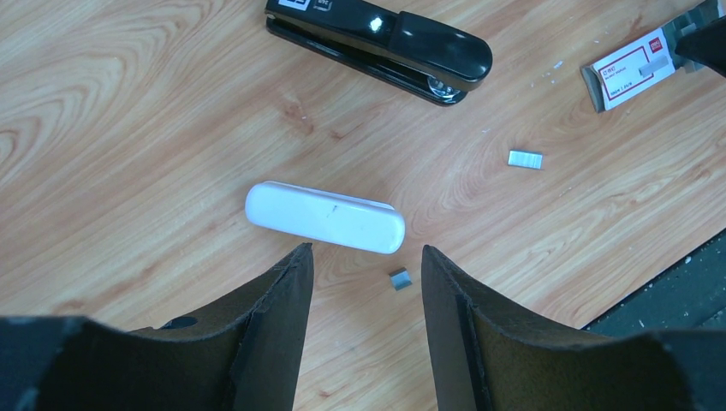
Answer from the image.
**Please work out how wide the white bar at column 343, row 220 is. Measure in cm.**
Approximately 3.1 cm.

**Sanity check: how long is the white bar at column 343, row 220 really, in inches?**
Looks like 4.0 in.

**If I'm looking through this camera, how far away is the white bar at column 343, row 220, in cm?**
I'd estimate 23.5 cm.

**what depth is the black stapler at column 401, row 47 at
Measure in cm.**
Somewhere near 22.0 cm.

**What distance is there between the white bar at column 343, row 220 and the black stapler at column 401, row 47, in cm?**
About 11.1 cm apart.

